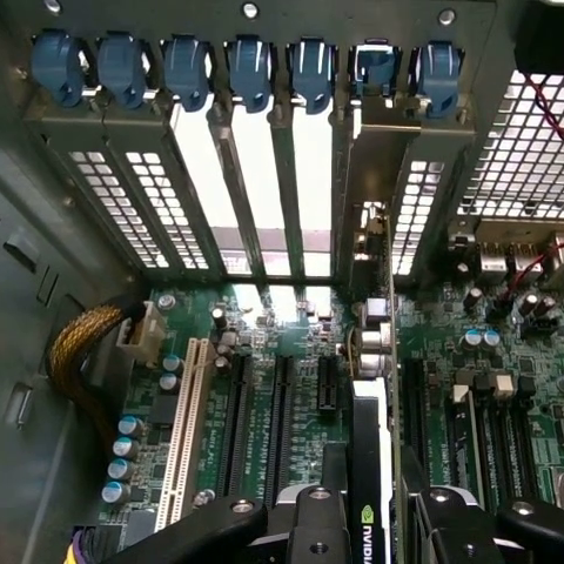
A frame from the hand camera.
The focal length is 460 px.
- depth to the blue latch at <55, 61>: 0.14 metres
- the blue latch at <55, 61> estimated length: 0.02 metres
